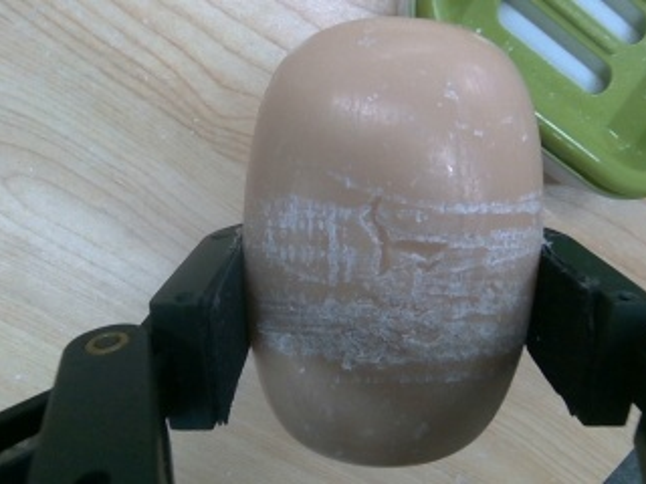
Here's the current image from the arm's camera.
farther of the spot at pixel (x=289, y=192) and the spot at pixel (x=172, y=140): the spot at pixel (x=172, y=140)
